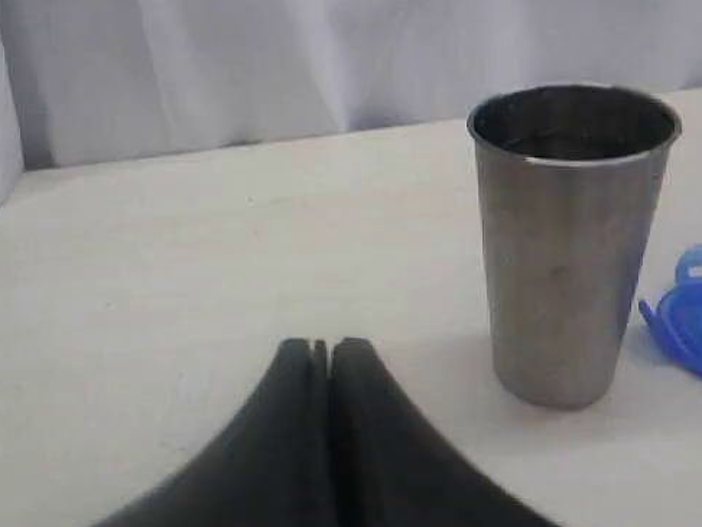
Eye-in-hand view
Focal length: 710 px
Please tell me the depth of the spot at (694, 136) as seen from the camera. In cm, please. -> Maybe 59.7 cm.
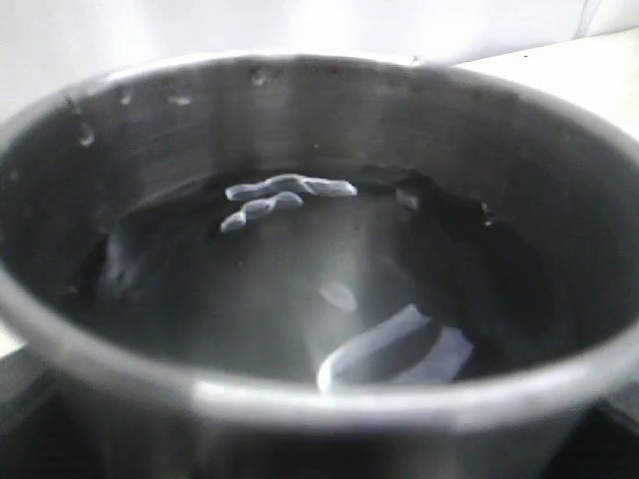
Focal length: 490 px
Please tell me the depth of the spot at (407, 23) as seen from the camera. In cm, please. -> Maybe 53.7 cm.
